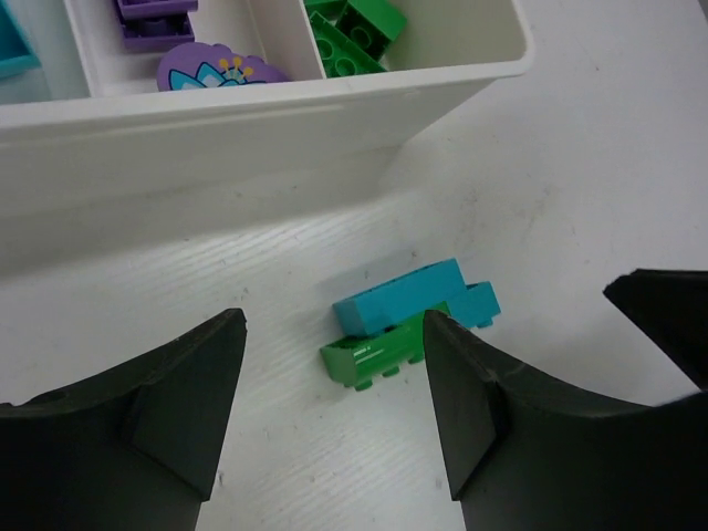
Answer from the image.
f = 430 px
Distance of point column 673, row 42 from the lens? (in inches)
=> 15.3
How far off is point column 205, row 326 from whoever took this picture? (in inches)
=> 4.9
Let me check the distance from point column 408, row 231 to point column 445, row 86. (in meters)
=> 0.099
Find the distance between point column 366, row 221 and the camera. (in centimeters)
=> 25.1
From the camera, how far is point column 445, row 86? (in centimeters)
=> 17.5
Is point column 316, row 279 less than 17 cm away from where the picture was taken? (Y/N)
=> N
